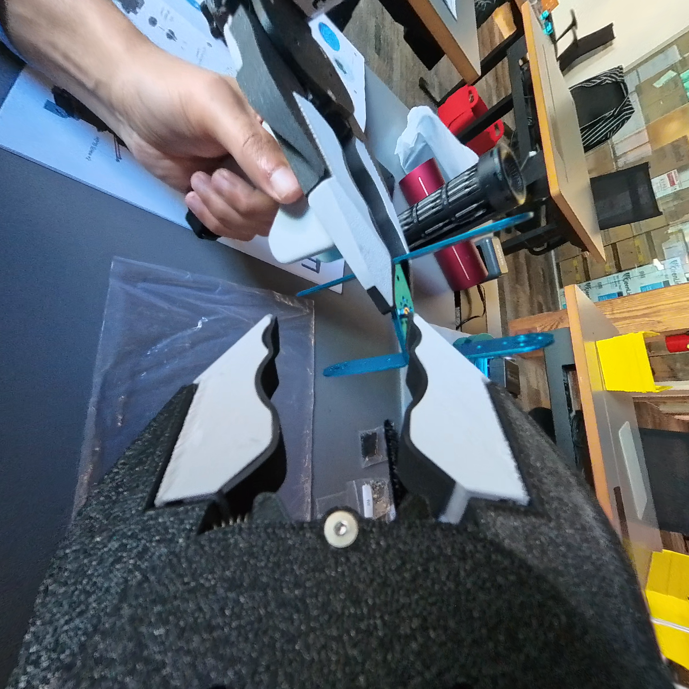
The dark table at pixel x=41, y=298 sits 0.19 metres from the camera.
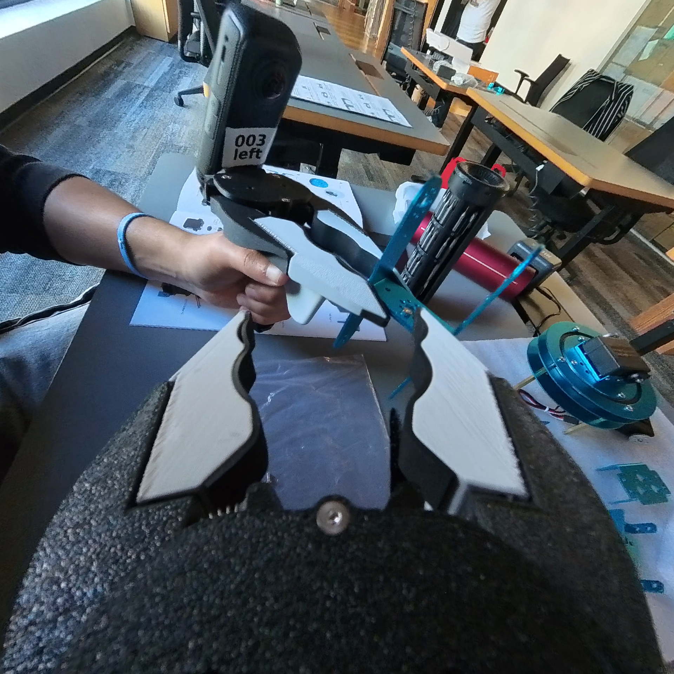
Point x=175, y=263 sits 0.27 metres from the camera.
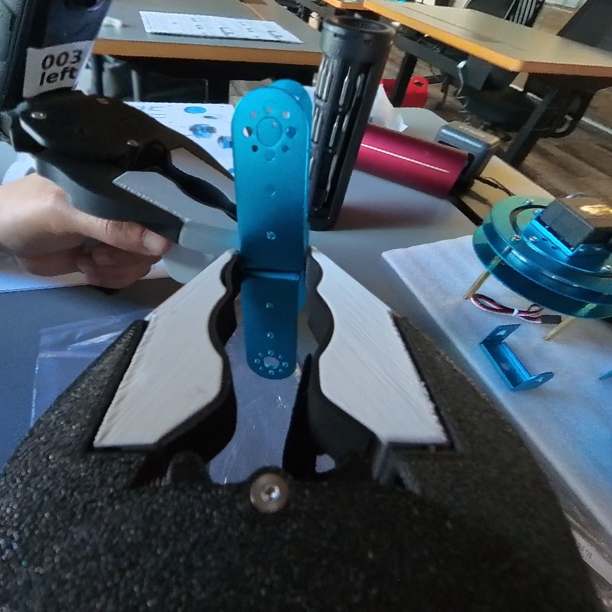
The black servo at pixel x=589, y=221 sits 0.26 metres from the camera.
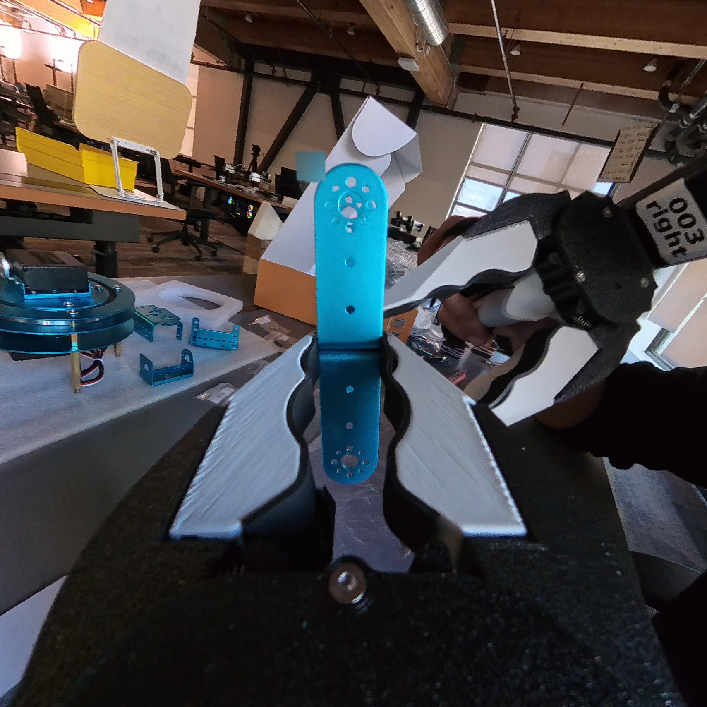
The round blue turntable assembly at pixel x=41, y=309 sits 0.25 metres from the camera.
